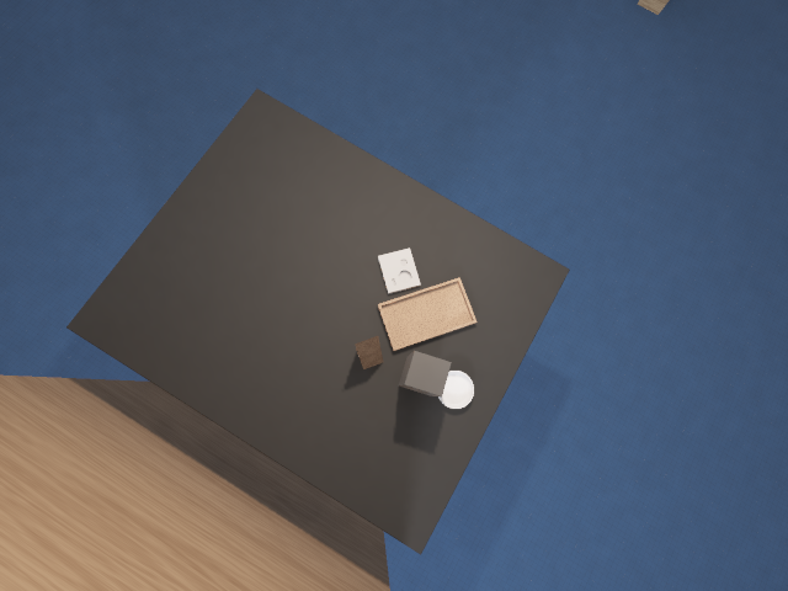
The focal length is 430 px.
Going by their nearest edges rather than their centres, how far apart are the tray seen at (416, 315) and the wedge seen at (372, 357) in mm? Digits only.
26
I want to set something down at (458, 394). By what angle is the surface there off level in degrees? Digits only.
1
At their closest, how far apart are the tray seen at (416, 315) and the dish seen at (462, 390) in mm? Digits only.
74
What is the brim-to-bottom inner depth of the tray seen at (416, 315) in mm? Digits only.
12
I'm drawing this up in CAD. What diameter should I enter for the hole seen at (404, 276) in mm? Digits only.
28
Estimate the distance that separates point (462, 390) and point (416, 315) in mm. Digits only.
175
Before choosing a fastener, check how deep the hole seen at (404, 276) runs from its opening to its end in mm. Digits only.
10
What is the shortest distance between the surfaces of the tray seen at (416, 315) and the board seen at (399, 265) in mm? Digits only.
12
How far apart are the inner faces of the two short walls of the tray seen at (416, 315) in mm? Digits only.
169
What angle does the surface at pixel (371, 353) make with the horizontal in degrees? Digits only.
73
